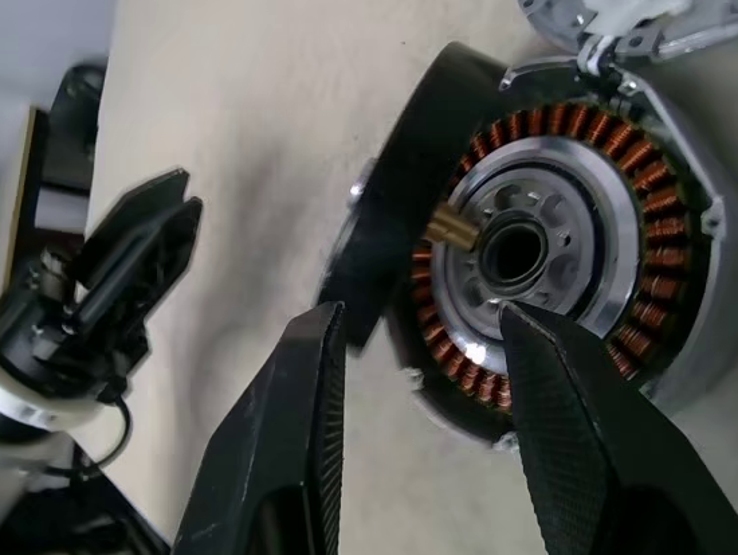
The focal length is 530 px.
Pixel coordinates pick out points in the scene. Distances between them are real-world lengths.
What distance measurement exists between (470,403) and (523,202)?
5.6cm

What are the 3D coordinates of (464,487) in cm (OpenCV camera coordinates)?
(3.0, 6.5, 16.8)

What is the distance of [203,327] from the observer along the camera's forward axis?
329 millimetres

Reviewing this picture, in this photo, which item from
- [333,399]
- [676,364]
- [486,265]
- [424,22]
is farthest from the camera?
[424,22]

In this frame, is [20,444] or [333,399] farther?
[20,444]

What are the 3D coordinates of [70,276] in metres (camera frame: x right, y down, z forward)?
(-0.127, 0.000, 0.224)

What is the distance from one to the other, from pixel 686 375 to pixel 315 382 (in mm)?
85

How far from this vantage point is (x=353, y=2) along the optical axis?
23.9 cm

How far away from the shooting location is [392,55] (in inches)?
8.44

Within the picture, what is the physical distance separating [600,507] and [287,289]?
0.210m

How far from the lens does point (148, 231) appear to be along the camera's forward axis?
0.699 feet

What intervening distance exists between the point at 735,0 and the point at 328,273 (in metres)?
0.101

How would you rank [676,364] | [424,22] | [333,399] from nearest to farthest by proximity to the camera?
[333,399] < [676,364] < [424,22]

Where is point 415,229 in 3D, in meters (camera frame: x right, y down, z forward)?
(0.011, -0.011, 0.119)

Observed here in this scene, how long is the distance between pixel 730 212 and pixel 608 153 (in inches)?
1.16

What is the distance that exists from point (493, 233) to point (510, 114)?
3.3 cm

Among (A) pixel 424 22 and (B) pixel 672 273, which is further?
(A) pixel 424 22

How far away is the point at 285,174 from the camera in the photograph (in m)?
0.274

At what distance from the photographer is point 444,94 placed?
11.2cm

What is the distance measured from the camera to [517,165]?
0.144m

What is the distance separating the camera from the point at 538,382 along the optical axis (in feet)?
0.267

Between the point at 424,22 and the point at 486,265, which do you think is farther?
the point at 424,22

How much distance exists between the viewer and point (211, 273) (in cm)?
32.9
